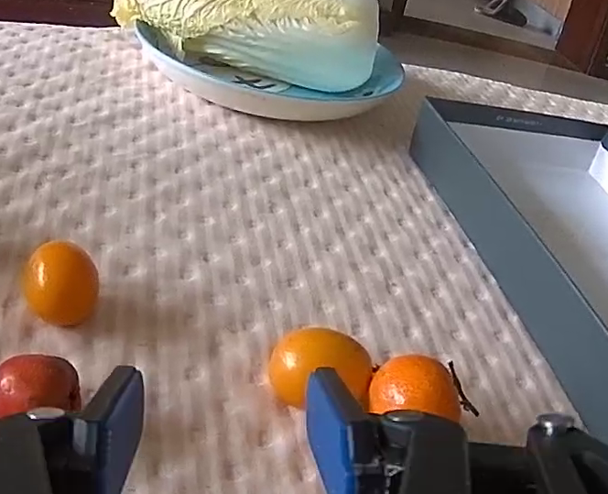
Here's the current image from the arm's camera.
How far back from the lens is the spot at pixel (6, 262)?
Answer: 11.6 inches
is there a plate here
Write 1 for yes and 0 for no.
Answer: 1
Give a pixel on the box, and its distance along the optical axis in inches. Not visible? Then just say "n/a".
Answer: (520, 218), 14.0 inches
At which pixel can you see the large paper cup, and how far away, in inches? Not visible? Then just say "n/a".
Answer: n/a
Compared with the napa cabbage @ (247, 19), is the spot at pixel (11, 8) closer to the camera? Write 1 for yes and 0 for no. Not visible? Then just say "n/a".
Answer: 0
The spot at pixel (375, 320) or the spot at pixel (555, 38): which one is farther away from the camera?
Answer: the spot at pixel (555, 38)
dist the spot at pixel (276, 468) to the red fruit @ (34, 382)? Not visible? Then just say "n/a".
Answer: 3.7 inches
